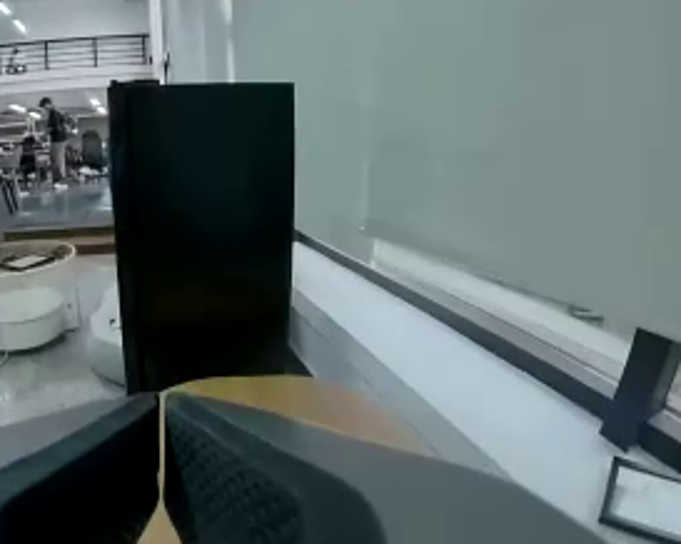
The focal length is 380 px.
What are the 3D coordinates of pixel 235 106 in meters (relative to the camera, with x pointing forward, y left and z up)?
(0.702, 0.191, 0.334)

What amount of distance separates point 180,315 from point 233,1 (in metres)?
2.432

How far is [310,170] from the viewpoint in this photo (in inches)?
63.56

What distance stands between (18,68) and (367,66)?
5209 millimetres

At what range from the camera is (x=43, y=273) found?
1.195m

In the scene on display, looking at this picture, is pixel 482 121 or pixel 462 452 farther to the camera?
pixel 482 121

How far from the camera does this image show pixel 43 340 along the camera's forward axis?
1334mm

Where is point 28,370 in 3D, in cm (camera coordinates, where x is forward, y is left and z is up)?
(119.9, 123.5, -47.4)

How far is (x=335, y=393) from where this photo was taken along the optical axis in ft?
2.514

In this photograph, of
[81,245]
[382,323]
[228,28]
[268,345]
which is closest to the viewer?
[268,345]

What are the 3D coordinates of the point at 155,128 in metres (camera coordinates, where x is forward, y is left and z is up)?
(0.641, 0.342, 0.282)

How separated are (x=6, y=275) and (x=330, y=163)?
138.1 centimetres

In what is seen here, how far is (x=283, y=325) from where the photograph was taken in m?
0.913

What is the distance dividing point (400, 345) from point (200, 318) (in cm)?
55.1

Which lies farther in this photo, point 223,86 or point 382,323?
point 382,323

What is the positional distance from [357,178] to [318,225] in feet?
1.162

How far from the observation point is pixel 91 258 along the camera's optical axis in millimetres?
2685

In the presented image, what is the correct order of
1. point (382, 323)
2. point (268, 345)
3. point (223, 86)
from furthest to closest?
point (382, 323) → point (268, 345) → point (223, 86)

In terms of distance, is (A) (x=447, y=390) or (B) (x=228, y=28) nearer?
(A) (x=447, y=390)

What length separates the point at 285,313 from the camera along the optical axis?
35.64 inches

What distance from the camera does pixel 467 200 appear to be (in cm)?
95.5

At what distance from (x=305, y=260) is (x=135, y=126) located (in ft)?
3.820

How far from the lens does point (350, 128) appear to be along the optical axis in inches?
51.80
